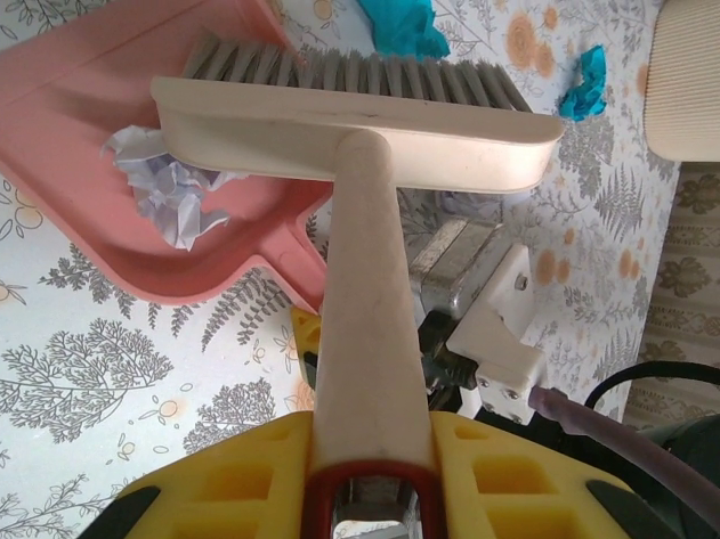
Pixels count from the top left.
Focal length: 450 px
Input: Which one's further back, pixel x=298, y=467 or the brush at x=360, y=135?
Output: brush at x=360, y=135
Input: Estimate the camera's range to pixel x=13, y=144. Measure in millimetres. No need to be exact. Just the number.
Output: 181
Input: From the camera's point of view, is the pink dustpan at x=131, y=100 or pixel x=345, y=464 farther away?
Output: pink dustpan at x=131, y=100
